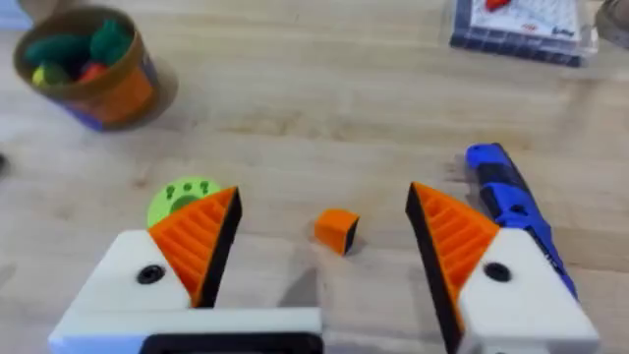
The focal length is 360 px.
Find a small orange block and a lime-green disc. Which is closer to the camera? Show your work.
Small orange block: at (335, 226), depth ≈ 32.7 cm
Lime-green disc: at (189, 188), depth ≈ 41.7 cm
Comparison: 32.7 < 41.7
Closer: small orange block
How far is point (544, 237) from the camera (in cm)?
35.8
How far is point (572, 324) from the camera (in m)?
0.099
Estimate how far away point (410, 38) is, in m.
0.550
